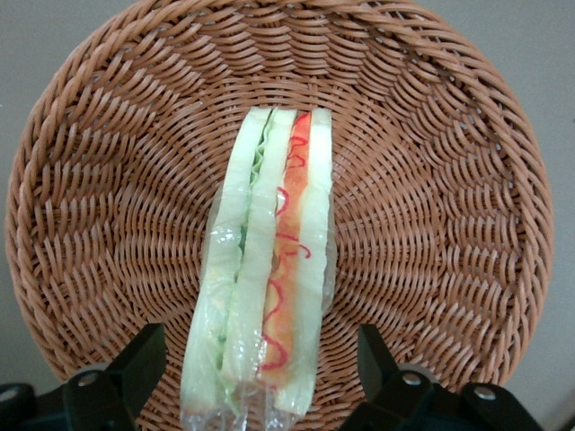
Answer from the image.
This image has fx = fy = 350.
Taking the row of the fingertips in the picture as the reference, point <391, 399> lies below it.
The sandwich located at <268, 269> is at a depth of 5.3 inches.
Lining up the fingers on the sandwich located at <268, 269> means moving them 0.1 inches right and 1.5 inches up.
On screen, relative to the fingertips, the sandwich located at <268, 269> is higher.
